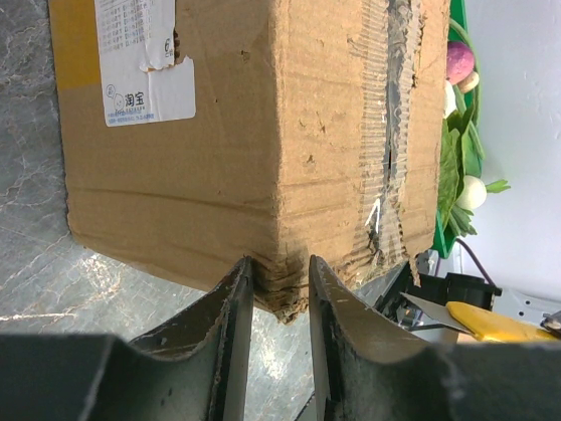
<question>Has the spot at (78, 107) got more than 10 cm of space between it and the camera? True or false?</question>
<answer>true</answer>
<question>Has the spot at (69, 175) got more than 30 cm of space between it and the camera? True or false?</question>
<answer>false</answer>
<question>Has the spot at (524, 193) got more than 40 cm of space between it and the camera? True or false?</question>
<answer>true</answer>
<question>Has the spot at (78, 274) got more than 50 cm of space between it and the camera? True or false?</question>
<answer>false</answer>
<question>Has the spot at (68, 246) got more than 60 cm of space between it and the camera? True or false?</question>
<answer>false</answer>
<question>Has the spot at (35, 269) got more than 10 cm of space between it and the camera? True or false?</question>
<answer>true</answer>
